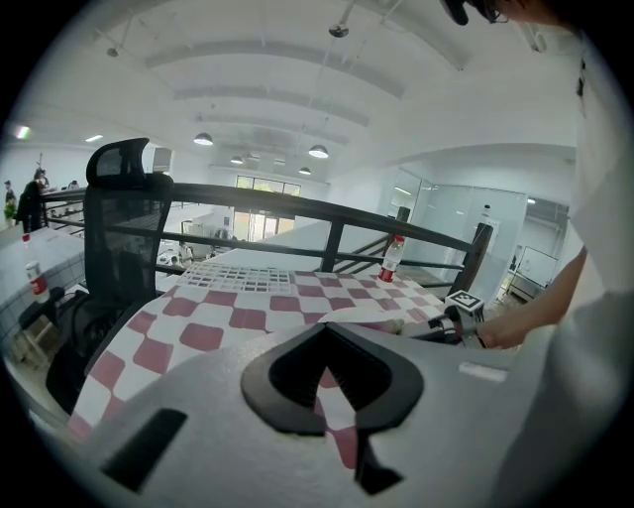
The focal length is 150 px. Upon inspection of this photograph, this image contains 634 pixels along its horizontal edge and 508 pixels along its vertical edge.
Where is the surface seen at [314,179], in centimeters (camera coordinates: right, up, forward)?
(-27.1, 287.9, 546.1)

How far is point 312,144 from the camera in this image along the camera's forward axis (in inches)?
169.81

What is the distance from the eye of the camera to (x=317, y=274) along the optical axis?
63.0 cm

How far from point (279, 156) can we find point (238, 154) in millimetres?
1542

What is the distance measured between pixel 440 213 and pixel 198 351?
4.865 m

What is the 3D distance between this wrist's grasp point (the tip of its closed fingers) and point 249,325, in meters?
0.292

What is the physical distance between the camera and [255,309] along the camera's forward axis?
36.5 cm

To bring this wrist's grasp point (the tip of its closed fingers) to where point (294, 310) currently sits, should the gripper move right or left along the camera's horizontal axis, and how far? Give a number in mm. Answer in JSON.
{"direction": "left", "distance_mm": 83}

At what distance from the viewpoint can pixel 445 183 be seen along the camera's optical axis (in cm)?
317.6

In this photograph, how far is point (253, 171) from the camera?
4871 millimetres

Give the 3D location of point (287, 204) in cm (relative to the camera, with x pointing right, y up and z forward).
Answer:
(-13.9, 20.0, 59.4)

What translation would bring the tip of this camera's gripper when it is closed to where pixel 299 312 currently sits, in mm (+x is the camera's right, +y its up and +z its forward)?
(-69, -110, 287)

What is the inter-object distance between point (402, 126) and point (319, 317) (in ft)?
11.853

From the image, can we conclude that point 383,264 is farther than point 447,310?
Yes

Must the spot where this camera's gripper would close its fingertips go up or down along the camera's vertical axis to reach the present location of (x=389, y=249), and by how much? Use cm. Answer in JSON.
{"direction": "up", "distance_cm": 6.9}

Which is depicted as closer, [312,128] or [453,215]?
[453,215]

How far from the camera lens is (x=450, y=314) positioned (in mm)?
231

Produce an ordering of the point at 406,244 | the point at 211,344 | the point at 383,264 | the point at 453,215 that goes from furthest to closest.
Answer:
1. the point at 406,244
2. the point at 453,215
3. the point at 383,264
4. the point at 211,344

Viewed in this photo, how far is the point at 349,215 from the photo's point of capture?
0.673 metres

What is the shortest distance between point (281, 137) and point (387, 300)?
217.21 inches

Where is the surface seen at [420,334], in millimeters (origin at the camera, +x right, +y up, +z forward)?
(180, -149, 224)

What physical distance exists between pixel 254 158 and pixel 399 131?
4838 millimetres

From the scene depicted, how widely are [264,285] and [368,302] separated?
14.34 inches

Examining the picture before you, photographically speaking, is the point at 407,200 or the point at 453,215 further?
the point at 407,200

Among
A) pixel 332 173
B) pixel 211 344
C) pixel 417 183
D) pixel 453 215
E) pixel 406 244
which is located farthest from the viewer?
pixel 332 173

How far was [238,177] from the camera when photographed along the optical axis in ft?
15.870

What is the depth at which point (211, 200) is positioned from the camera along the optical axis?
0.518 m
